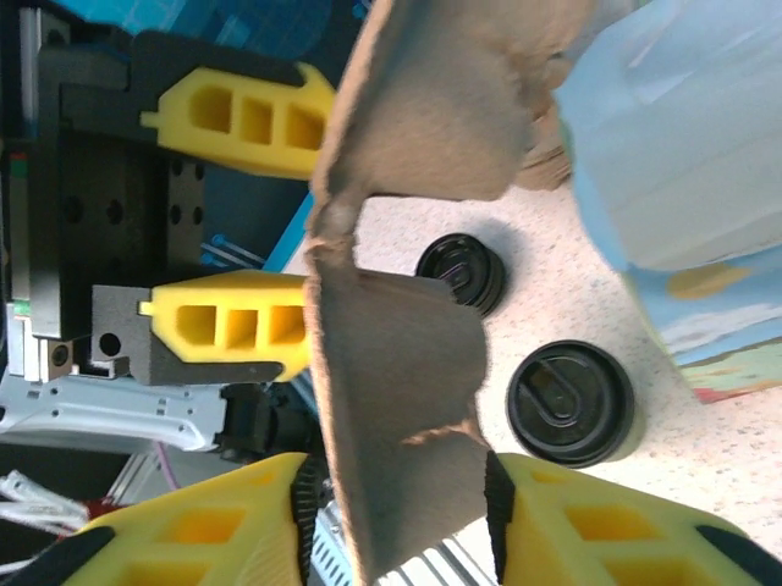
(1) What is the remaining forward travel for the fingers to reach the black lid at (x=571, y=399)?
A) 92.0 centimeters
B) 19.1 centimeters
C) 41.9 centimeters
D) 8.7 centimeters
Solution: B
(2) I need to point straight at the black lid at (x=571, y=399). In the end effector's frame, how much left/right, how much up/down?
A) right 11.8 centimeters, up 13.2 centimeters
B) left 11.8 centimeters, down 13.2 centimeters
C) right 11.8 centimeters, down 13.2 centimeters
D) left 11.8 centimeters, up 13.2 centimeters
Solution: C
